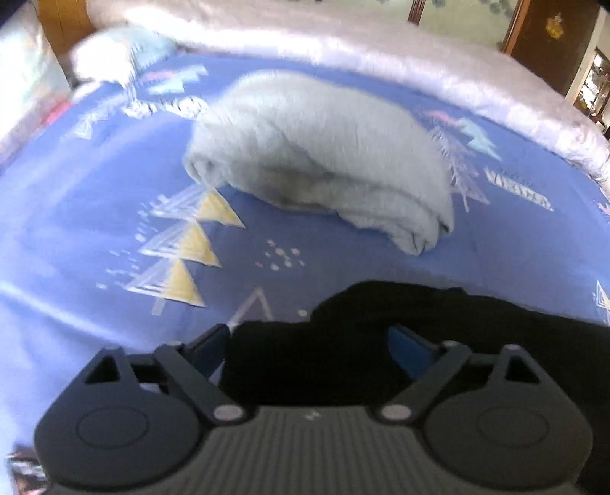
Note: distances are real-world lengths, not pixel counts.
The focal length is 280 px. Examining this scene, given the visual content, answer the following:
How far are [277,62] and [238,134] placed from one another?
440 mm

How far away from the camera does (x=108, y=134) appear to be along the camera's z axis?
1.003 feet

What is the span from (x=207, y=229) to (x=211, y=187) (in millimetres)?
56

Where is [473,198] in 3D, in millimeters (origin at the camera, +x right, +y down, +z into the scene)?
(214, -83, 324)

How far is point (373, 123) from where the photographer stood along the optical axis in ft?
0.845

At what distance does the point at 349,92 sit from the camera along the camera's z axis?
27.2cm

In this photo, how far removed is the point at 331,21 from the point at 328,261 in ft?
2.934

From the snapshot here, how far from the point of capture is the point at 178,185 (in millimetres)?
262

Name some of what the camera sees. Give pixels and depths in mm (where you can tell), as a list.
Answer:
- blue bedsheet (95,213): 228 mm
- black pants (439,335)
- light blue folded garment (324,160): 250 mm
- pale quilt (419,65): 503 mm

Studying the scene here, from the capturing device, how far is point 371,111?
10.36 inches

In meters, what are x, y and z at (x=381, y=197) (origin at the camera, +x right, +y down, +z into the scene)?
(0.064, -0.059, 0.252)

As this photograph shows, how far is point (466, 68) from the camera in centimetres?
55.6

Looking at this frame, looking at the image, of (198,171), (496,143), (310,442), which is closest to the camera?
(310,442)

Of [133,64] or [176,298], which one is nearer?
[176,298]

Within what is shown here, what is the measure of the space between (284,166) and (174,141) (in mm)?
170

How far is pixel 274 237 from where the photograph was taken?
0.242 m

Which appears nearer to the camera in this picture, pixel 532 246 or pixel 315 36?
pixel 532 246

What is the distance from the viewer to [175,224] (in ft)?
0.770
